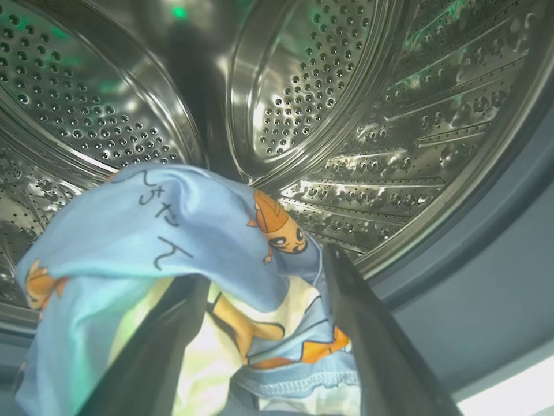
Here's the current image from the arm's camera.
front-most of the spot at (227, 169), the spot at (442, 237) = the spot at (442, 237)
camera-to-spot at (399, 212) distance = 31.3 cm
camera range to the spot at (534, 116) = 12.9 cm
the spot at (380, 206)-the spot at (549, 346) closer to camera = the spot at (549, 346)
